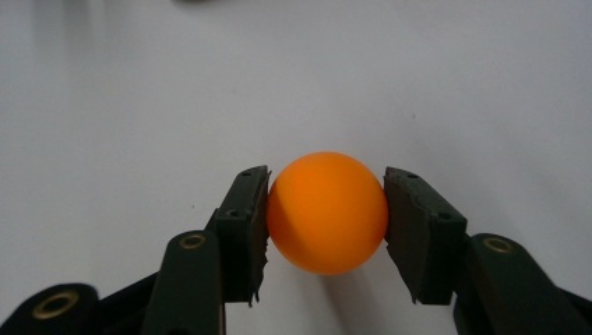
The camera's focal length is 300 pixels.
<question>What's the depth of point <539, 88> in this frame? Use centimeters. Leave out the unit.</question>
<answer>16</answer>
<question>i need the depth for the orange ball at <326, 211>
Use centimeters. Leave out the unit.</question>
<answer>8</answer>
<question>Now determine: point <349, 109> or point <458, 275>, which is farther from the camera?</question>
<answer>point <349, 109></answer>
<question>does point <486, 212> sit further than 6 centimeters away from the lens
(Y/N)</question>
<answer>Y.</answer>
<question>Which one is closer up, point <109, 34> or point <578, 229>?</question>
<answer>point <578, 229></answer>
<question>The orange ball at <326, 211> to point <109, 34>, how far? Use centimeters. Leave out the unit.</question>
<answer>23</answer>
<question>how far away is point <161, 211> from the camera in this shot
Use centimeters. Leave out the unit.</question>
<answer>16</answer>
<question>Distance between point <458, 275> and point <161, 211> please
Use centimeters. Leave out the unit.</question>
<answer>14</answer>
